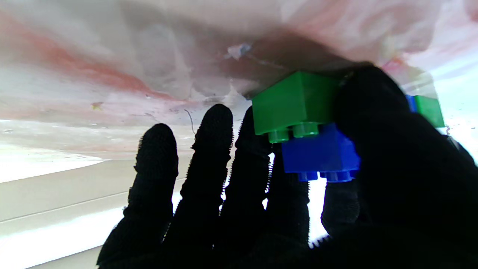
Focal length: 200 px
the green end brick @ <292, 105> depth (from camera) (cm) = 7.7
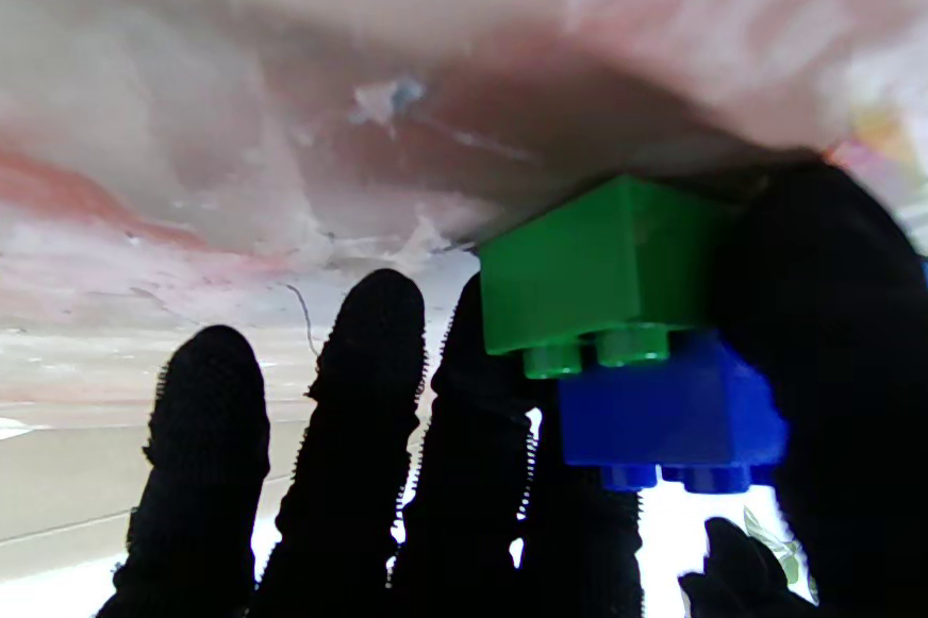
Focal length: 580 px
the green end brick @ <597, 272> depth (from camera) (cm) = 7.8
